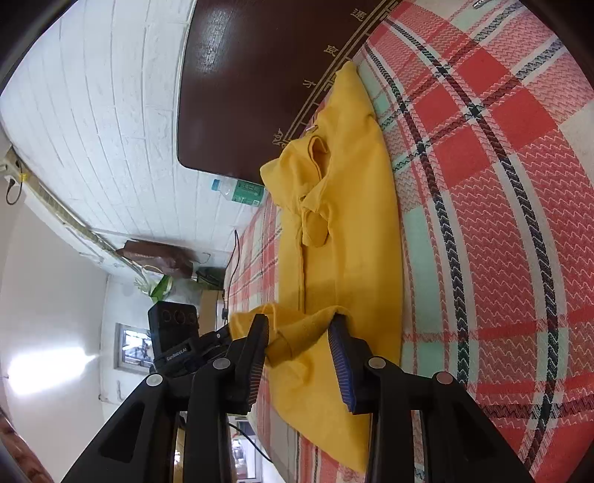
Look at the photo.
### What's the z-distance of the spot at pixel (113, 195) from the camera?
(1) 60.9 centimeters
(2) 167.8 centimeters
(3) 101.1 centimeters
1

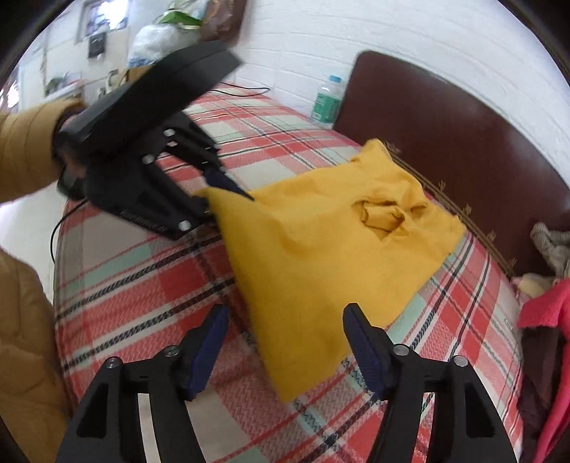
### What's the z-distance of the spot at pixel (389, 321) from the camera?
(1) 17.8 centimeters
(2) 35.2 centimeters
1

